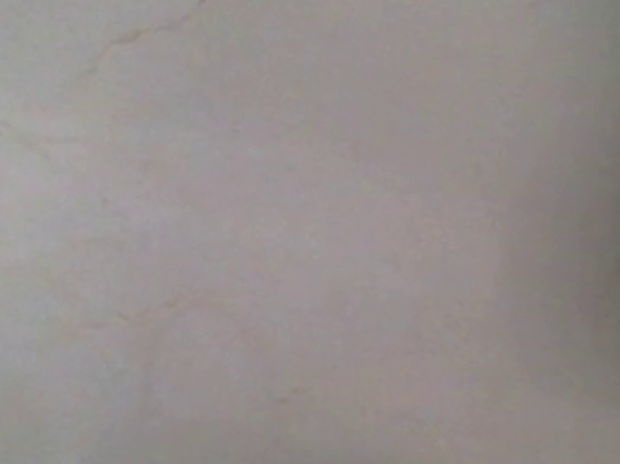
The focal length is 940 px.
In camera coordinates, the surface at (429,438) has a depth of 28 centimeters.
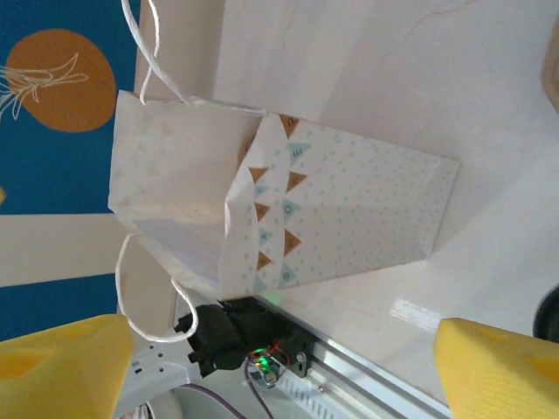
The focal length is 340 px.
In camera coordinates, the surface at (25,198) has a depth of 55 centimeters.
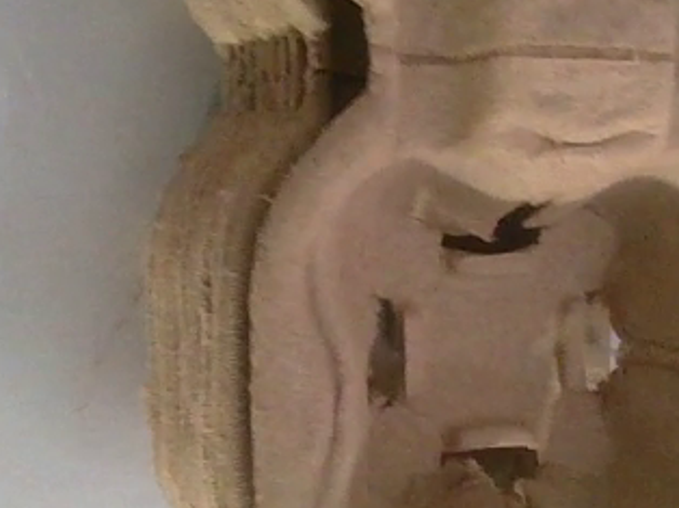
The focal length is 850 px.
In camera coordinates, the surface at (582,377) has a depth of 18 centimeters.
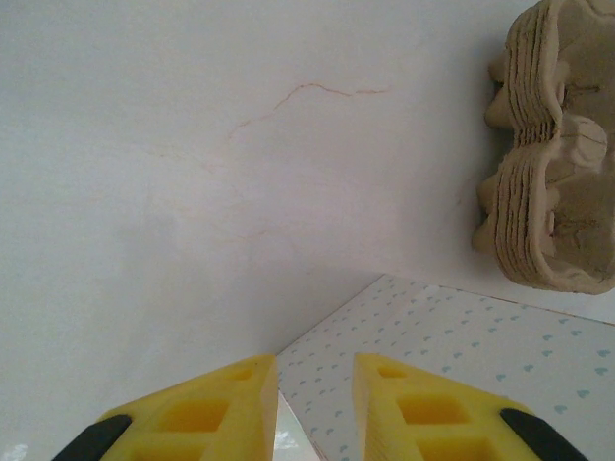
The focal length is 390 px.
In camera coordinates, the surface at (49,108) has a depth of 21 centimeters.
